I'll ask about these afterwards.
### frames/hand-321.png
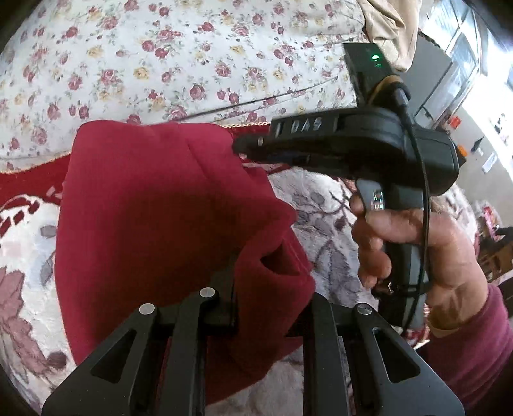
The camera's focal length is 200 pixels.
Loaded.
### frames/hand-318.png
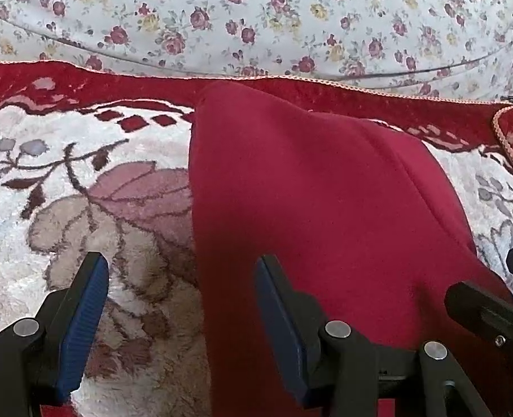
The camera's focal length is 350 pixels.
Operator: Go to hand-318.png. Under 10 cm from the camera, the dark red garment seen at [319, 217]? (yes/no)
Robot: No
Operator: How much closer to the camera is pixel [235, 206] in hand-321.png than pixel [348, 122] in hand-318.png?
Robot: 8 cm
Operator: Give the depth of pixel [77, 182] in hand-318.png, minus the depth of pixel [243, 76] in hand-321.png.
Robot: -6 cm
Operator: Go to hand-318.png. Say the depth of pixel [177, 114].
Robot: 35 cm
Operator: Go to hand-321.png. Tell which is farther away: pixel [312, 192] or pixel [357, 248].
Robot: Pixel [312, 192]
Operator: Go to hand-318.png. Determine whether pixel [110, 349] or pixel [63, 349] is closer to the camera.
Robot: Pixel [63, 349]
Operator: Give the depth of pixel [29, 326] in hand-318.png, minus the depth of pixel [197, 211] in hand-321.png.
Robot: -7 cm
